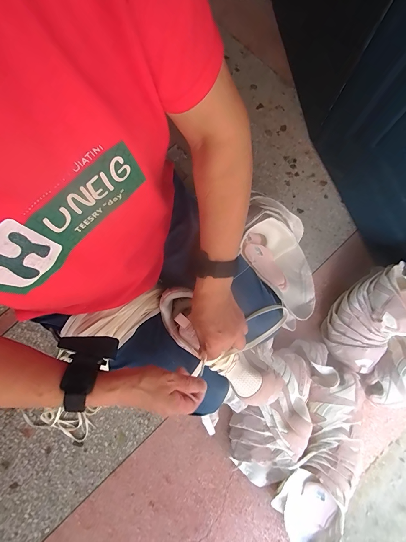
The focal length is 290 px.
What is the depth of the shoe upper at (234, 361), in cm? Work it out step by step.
Opposite edges: (161, 296), (271, 402)
Actual size ~ 26.1 cm
Size in pixels = sqrt((271 - 161)**2 + (402 - 296)**2) = 153 px
Distance = focal length * actual size / size in pixels = 290 * 26.1 / 153 = 49.5 cm
